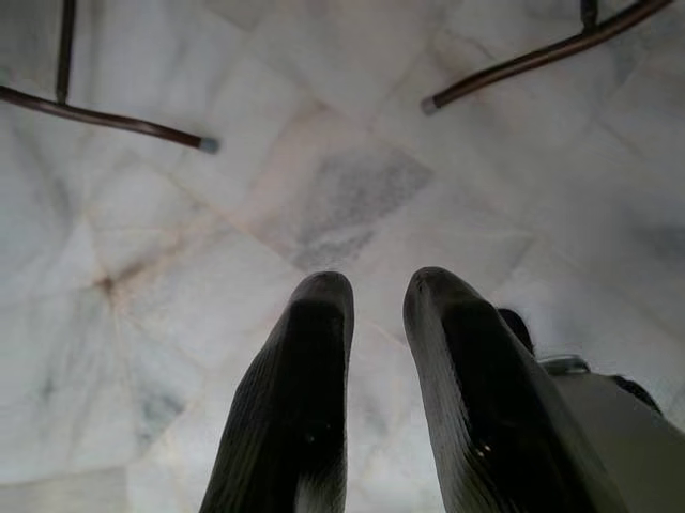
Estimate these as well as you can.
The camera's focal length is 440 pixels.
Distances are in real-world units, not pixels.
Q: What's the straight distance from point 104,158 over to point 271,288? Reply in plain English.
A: Roughly 16.7 inches in a straight line.
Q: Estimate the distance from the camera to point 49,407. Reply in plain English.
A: I'd say 31.0 inches.
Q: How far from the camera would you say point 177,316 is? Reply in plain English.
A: Around 29.2 inches.
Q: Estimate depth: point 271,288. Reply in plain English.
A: It's about 28.0 inches away.
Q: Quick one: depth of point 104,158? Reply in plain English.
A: Somewhere near 32.2 inches.
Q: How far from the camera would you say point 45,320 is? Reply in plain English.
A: Point 45,320 sits about 31.7 inches away.
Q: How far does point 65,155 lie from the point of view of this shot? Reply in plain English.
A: Depth: 32.8 inches.
